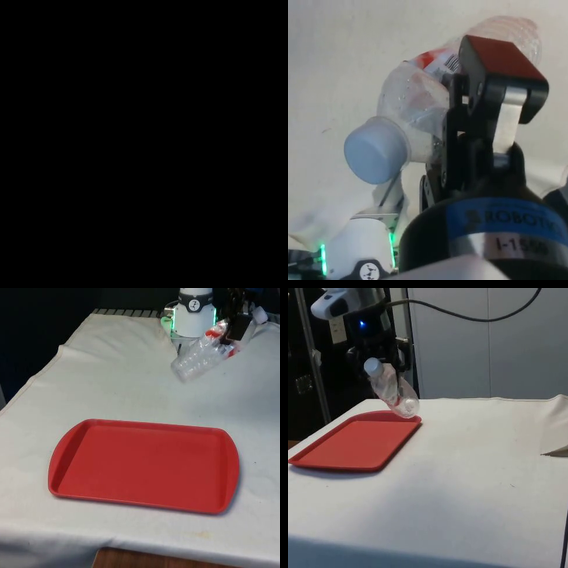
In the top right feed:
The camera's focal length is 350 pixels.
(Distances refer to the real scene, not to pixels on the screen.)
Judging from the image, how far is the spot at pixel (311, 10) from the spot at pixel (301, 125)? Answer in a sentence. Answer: The spot at pixel (311, 10) and the spot at pixel (301, 125) sit about 7 inches from each other.
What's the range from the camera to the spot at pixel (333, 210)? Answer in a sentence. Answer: The estimated depth of the spot at pixel (333, 210) from the camera is 27 inches.
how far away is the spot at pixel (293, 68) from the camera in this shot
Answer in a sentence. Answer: Measured from the camera, the spot at pixel (293, 68) is 17 inches away.
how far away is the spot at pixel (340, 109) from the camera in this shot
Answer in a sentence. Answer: The spot at pixel (340, 109) appears at a camera distance of 20 inches.
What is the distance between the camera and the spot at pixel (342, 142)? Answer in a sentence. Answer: Seen from the camera, the spot at pixel (342, 142) lies at a depth of 22 inches.
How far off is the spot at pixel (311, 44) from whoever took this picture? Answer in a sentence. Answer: The camera sees the spot at pixel (311, 44) at a depth of 17 inches.
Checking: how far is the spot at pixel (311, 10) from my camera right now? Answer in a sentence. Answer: The estimated depth of the spot at pixel (311, 10) from the camera is 16 inches.
